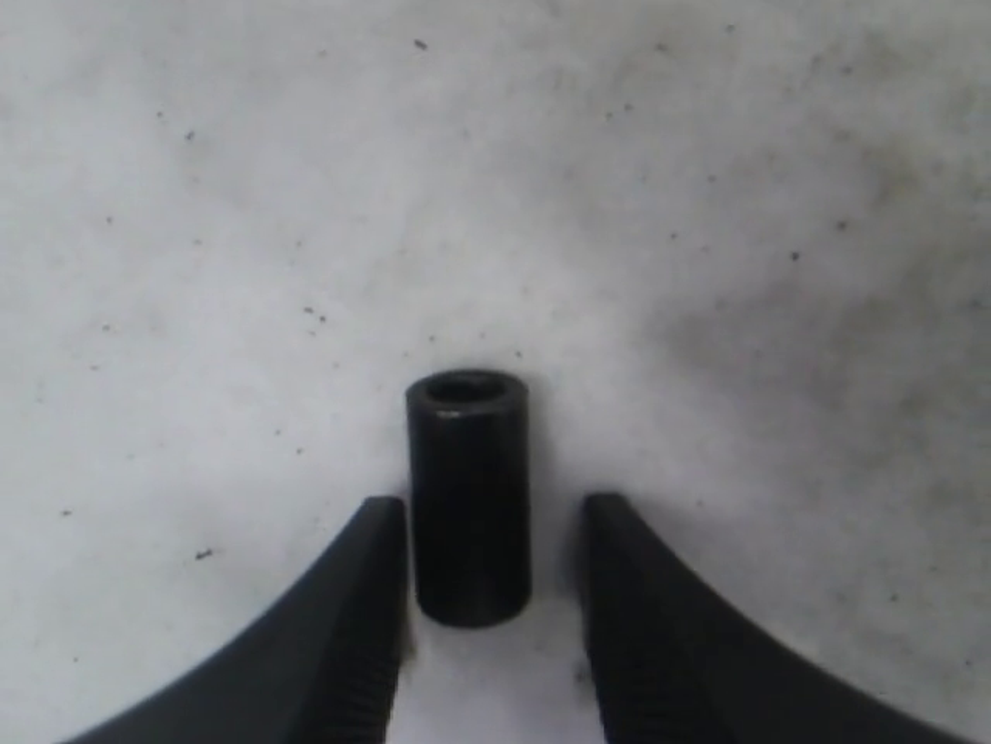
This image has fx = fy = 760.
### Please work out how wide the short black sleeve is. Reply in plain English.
The width across the short black sleeve works out to 1.7 centimeters.

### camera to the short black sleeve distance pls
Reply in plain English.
The z-distance from the camera to the short black sleeve is 10.5 centimeters.

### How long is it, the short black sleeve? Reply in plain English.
The overall length of the short black sleeve works out to 3.8 centimeters.

